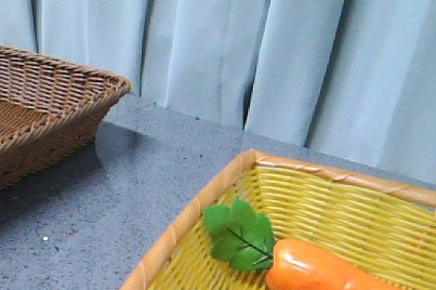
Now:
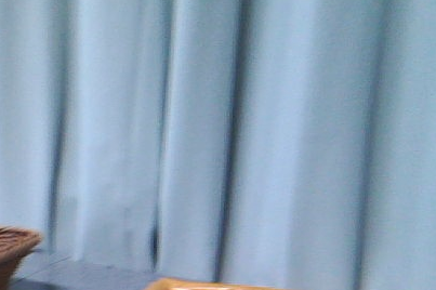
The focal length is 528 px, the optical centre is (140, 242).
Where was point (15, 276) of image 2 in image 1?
[103, 120]
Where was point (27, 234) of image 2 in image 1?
[117, 80]
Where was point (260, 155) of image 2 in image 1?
[385, 11]
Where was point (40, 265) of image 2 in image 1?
[127, 109]
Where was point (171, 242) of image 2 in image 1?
[265, 100]
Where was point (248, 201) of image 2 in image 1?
[359, 64]
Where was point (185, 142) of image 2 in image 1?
out of view
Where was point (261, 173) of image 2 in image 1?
[381, 33]
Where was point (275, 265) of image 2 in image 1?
[373, 139]
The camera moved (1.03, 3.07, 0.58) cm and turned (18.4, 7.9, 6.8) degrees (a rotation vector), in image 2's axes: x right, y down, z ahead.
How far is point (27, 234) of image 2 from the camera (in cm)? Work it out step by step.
In image 1: (117, 80)
Lens distortion: small
Corrected for the turn = (117, 80) rotated by (-18.4, -7.9, -6.8) degrees = (37, 261)
Shift in y = 261 - 234 = 27 px
Pixels from centre = 261 - 242 = 19 px
Depth = (focal length * move down - pixels from centre * move ahead) / shift = (528 * 3.07 - 19 * 0.58) / 27 = (1620.96 - 11.02) / 27 = 1609.94 / 27 = 59.6 cm
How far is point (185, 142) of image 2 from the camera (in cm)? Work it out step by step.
In image 1: out of view, so can't triangulate
Depth: about 61.9 cm
